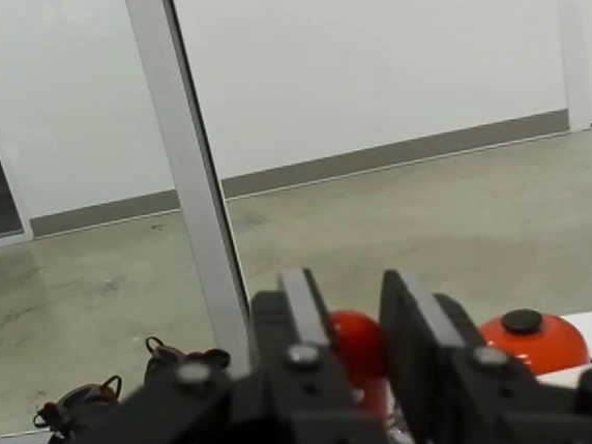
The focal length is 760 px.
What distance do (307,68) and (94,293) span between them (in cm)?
105.2

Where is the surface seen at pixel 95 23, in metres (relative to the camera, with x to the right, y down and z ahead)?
(-0.629, -0.624, 2.341)

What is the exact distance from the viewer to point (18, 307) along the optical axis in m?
2.25

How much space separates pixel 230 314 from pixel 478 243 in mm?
903

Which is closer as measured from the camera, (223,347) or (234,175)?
(223,347)

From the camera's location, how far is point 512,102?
2682 millimetres

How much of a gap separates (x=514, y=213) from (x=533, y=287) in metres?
0.44

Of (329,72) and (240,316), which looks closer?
(240,316)

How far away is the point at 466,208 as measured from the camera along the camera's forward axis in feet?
7.82

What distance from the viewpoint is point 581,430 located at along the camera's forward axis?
108 millimetres

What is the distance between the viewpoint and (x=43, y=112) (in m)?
2.45

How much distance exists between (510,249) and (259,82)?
1.04m

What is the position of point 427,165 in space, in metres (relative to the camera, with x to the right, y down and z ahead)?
(0.461, -0.201, 2.786)

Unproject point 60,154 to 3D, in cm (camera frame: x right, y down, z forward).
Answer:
(-79.7, -22.9, 250.5)

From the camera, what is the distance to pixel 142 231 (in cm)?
263.1

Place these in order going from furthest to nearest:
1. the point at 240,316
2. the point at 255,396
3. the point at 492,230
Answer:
the point at 492,230 > the point at 240,316 > the point at 255,396

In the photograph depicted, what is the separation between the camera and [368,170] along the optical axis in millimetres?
2830

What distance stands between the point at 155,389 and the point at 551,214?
223.9 centimetres

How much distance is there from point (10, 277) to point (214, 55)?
1.03 m

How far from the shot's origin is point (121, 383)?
5.369 feet

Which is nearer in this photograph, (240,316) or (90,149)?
(240,316)

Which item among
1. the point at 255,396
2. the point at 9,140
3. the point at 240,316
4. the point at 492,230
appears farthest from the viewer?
the point at 9,140

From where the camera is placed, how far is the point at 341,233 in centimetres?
239.5
